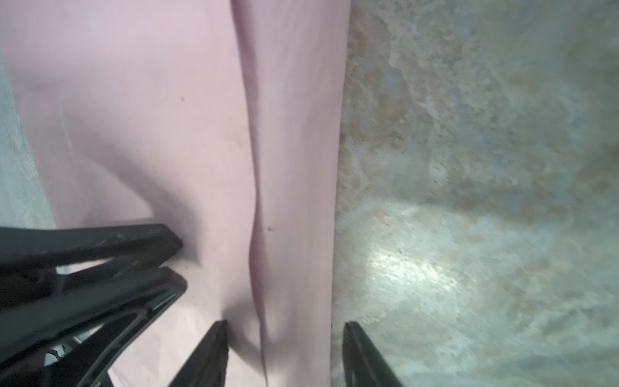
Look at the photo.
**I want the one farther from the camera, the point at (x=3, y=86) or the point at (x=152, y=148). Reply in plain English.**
the point at (x=3, y=86)

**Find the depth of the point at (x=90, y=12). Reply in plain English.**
About 6.8cm from the camera.

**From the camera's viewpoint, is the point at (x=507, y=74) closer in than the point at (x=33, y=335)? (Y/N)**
N

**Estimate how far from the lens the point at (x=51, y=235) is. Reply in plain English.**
Estimated at 7.1cm.

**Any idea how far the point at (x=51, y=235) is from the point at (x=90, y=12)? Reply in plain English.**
Somewhere around 6.1cm.

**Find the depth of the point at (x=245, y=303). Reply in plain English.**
Roughly 8.3cm from the viewpoint.

